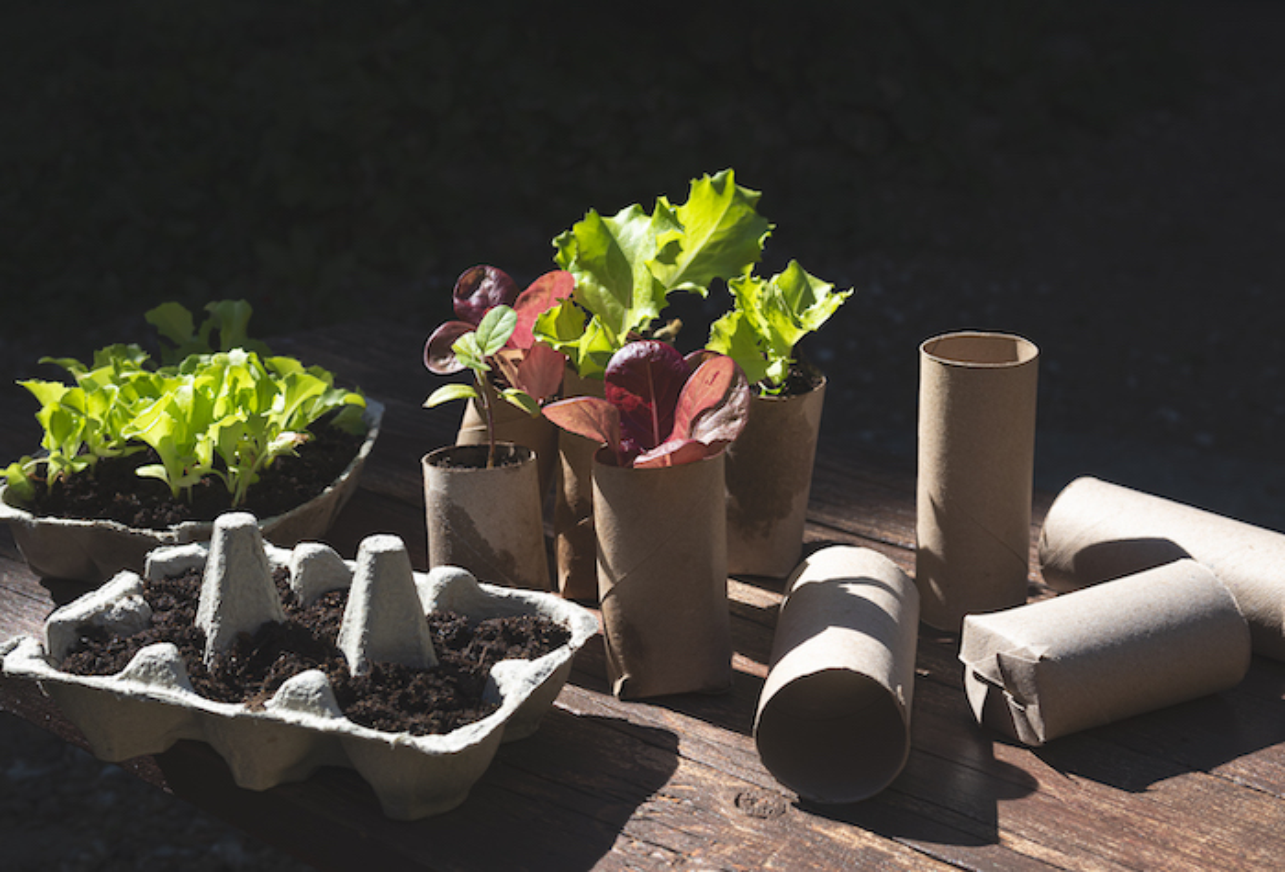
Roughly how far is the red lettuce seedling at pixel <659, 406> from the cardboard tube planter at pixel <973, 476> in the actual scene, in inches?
4.6 in.
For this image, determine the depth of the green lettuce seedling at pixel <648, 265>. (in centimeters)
63.3 cm.
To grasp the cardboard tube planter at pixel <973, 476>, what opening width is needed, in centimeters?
4.0 cm.
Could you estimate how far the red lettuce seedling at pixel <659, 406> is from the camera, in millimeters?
595 mm.
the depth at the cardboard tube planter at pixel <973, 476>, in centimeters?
63.2 cm.
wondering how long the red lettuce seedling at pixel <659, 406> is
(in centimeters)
6.5 cm.
